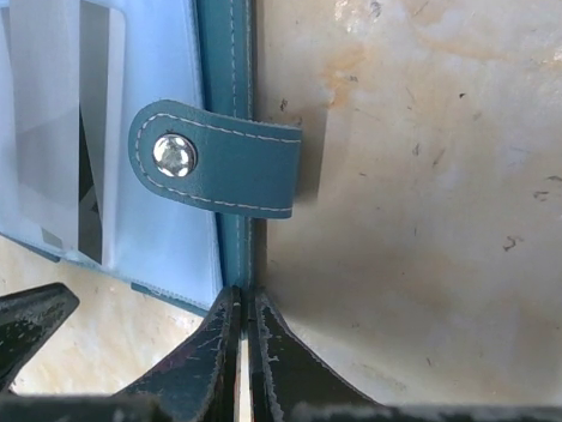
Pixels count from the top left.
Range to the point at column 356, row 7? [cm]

Its depth is about 11.2 cm.

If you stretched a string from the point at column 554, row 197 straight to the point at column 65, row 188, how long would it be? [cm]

That's roughly 15.0 cm.

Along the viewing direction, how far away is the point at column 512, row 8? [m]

Roughly 0.095 m.

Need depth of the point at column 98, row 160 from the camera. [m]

Depth: 0.163 m.

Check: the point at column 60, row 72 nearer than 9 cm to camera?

No

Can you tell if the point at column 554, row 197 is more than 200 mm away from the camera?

No

